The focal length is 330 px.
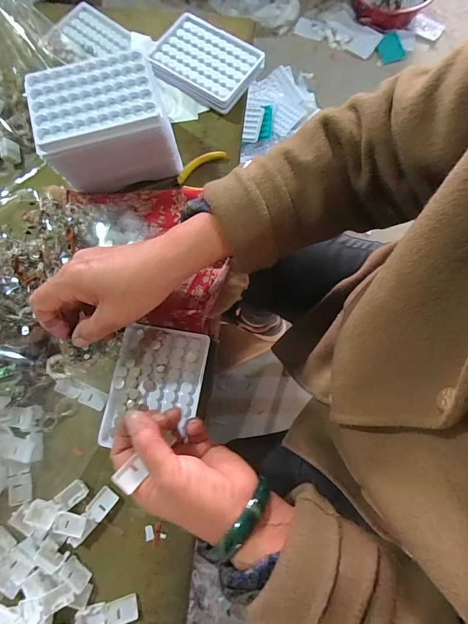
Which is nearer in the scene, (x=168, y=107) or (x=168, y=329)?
(x=168, y=329)

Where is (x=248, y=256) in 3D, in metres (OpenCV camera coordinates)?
(0.013, -0.049, 0.293)

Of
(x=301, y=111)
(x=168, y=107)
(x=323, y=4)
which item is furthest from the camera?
(x=323, y=4)

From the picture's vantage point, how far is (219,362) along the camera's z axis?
860 mm

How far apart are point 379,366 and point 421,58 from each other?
5.564 ft

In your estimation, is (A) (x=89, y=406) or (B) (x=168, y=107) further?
(B) (x=168, y=107)

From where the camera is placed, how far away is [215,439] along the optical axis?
98.7cm

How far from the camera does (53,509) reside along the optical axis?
31.7 cm

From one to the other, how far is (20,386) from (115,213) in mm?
212

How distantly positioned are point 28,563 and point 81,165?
0.396 m

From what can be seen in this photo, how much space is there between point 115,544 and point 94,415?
125 mm

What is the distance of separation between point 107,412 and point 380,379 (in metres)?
0.267

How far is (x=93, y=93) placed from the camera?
0.326 meters

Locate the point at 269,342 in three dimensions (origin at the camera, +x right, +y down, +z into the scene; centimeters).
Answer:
(9.7, 8.3, 89.5)

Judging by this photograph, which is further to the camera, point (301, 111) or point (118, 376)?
point (301, 111)

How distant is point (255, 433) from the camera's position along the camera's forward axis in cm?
101.1

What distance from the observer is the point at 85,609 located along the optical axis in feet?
1.000

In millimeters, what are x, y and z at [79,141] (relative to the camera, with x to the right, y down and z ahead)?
(-149, -165, 318)

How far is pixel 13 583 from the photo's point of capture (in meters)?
0.303

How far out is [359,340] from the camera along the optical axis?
0.236 metres

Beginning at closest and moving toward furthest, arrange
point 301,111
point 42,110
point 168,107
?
point 42,110, point 168,107, point 301,111

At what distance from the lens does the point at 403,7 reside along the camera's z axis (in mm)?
1317

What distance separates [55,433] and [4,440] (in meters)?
0.045
